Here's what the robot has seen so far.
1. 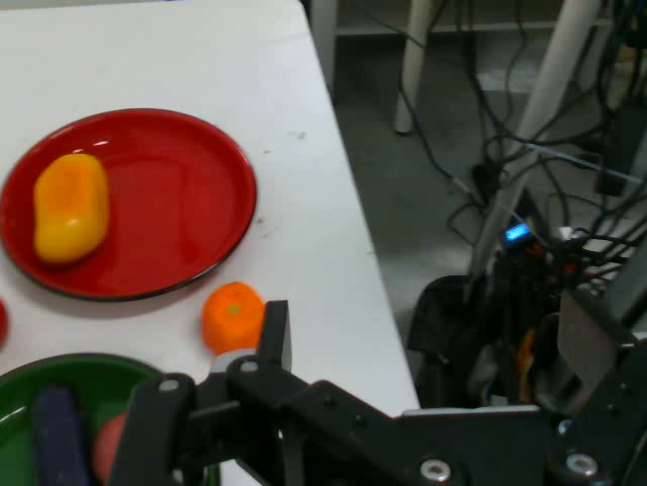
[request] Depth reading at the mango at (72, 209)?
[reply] about 55.8 centimetres
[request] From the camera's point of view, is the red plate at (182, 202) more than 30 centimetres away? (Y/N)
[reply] Y
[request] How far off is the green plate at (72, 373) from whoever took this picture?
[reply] about 49.3 centimetres
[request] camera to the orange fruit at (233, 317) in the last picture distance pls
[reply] about 50.5 centimetres
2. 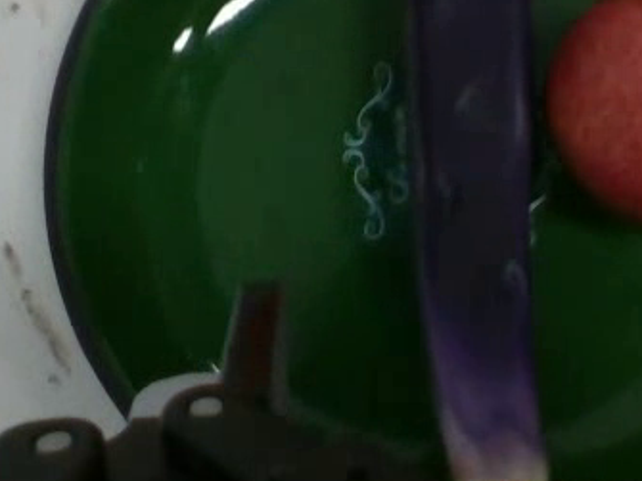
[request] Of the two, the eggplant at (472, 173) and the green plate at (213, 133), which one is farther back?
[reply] the green plate
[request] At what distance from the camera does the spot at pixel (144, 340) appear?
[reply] about 32.9 centimetres
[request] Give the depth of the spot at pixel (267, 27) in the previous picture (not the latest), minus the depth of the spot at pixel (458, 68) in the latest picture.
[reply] 53.5 centimetres
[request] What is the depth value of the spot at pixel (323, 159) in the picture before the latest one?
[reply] about 69.5 centimetres
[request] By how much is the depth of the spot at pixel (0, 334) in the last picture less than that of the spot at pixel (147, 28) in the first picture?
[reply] 46.6 centimetres
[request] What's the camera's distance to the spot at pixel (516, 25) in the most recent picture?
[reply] about 30.7 centimetres
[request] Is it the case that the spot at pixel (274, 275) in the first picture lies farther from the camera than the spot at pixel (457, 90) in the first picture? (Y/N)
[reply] N
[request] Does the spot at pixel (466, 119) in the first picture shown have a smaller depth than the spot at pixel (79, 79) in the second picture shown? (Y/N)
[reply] N
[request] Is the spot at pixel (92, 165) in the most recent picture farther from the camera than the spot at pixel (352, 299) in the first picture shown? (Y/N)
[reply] N
